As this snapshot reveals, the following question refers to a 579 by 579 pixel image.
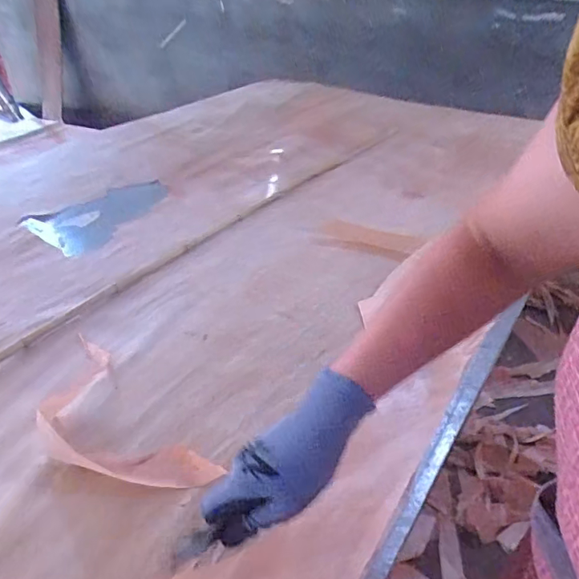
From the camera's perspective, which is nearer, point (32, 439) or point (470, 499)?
point (32, 439)

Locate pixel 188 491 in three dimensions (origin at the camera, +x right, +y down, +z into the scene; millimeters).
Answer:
(-104, 209, 505)

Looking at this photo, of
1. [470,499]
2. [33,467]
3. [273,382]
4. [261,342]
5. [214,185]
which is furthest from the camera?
[470,499]

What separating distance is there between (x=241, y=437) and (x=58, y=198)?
0.806m

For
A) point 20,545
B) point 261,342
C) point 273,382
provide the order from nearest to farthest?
point 20,545 → point 273,382 → point 261,342

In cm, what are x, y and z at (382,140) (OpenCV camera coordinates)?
(26.6, -42.7, 140.4)

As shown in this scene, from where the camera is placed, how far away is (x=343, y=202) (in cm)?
116.1

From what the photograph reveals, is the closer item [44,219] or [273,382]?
[273,382]

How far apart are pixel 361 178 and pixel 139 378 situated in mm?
795

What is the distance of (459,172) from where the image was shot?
1.272 m

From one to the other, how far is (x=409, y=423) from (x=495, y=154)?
3.298ft

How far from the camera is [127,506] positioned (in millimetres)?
485

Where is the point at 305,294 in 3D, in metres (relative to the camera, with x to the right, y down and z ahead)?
(0.025, 0.008, 0.779)

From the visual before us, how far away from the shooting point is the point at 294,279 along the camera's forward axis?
814 millimetres

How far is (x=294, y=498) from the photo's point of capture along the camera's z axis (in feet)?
1.301

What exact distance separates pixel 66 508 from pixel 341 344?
38.3 centimetres

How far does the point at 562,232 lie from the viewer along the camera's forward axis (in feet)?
1.279

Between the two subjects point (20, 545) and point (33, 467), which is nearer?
point (20, 545)

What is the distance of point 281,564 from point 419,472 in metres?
0.185

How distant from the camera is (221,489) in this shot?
402 millimetres

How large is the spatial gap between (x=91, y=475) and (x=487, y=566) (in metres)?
1.030

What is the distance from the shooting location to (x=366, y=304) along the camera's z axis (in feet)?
2.402

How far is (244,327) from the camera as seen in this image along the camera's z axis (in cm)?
70.9
